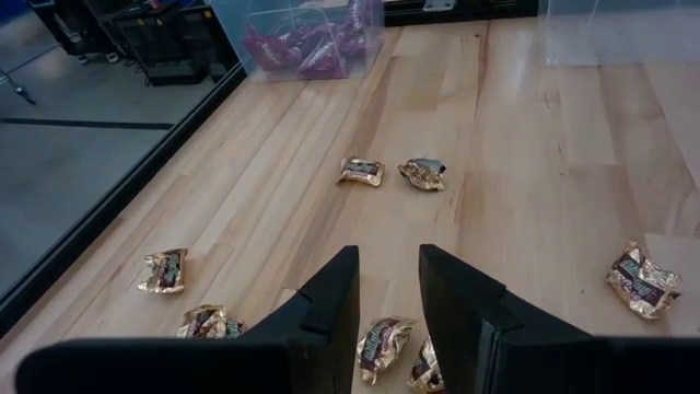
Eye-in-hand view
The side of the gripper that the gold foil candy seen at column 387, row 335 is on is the right.
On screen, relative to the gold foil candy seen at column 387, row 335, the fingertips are higher.
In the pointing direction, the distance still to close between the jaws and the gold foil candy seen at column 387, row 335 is 9.7 centimeters.
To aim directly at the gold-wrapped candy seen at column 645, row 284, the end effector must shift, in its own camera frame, down.
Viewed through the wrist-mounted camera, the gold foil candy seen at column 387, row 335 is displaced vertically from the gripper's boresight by 11.2 centimeters down.
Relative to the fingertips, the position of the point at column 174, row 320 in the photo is lower.
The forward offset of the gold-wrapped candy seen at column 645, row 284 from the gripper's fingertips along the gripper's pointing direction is 10.6 centimeters.
